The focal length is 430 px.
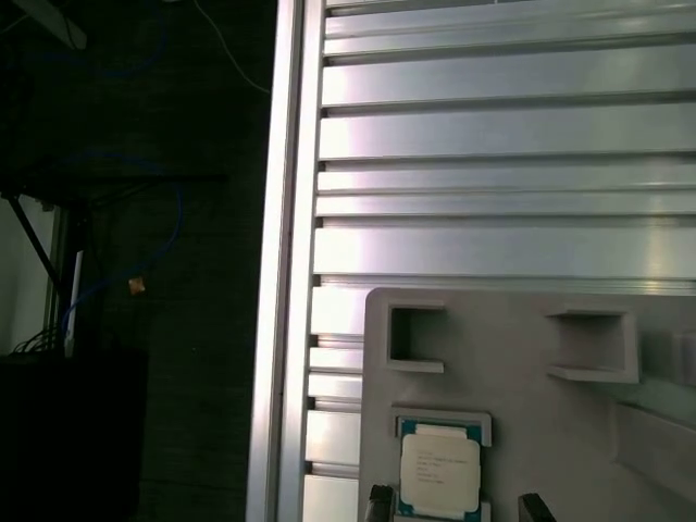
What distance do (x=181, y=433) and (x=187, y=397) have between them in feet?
0.33

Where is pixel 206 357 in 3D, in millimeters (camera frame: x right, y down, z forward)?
(-398, 251, 1204)

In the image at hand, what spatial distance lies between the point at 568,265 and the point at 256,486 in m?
0.24

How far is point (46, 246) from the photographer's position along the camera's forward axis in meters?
1.13

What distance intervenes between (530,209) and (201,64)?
1291 mm

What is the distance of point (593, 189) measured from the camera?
27.2 cm

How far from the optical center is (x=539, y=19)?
28.6cm

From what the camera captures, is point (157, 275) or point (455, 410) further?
point (157, 275)

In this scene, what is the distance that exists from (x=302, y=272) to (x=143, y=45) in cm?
137.4

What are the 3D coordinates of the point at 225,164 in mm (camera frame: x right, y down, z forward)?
(-359, -301, 1260)

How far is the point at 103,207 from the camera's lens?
1.24 meters

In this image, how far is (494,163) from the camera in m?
0.28

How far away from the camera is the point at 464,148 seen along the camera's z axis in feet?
0.91

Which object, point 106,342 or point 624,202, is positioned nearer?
point 624,202

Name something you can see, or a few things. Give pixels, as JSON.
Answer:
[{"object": "cpu", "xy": [437, 469]}]

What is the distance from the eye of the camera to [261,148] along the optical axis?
1259 mm

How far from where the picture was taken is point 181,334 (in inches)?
47.68
